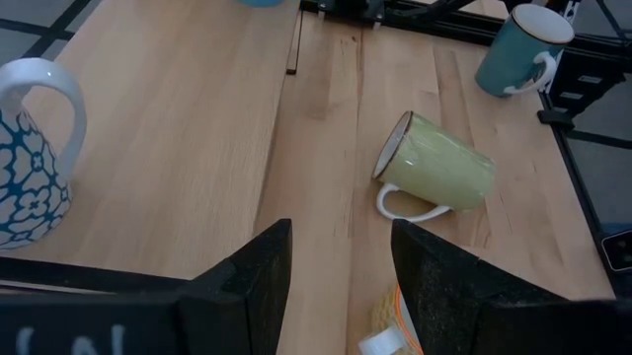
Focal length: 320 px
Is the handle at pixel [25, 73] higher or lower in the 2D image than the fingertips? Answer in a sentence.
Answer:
The handle at pixel [25, 73] is higher in the 2D image.
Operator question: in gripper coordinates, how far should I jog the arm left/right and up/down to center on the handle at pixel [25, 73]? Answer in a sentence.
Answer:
Move the gripper 140 mm to the left and 52 mm up.
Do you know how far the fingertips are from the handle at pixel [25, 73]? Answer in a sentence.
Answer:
It's 158 mm.
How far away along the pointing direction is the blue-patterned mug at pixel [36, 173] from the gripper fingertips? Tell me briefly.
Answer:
Looks like 61 mm.
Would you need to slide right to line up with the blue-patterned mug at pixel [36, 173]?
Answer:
Nope.
